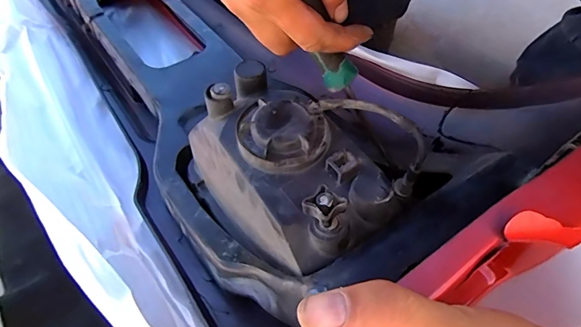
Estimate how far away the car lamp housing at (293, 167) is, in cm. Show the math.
Edge pixels: (188, 133), (399, 211)
Actual size ≈ 18.6 cm
Size in the image = √((399 - 188)² + (211 - 133)²) = 225 px
Focal length ≈ 390 px
Distance from the camera = focal length × actual size / size in the image = 390 × 18.6 / 225 = 32.2 cm
